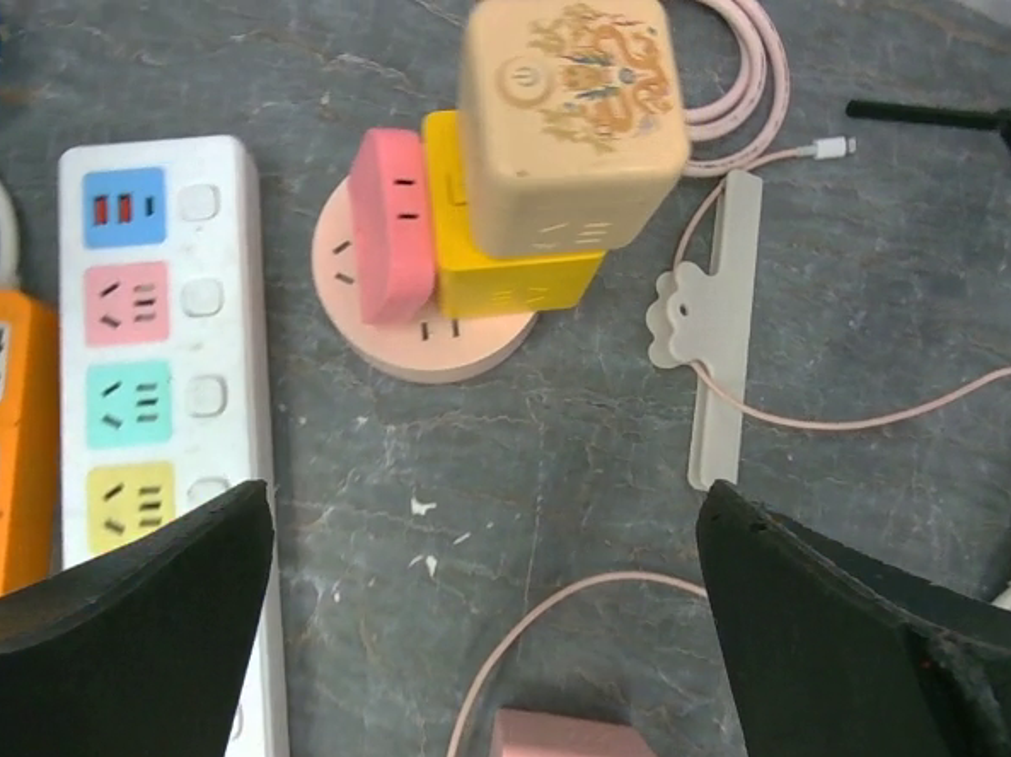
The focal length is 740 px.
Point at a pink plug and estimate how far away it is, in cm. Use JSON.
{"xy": [387, 169], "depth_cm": 25.5}
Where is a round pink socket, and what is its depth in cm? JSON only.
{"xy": [433, 348], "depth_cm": 30.4}
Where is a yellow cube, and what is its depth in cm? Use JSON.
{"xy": [488, 285], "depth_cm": 26.5}
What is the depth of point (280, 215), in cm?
34.1
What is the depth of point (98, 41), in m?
0.35
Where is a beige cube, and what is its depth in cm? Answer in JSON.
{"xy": [573, 128], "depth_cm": 19.4}
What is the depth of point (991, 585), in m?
0.33
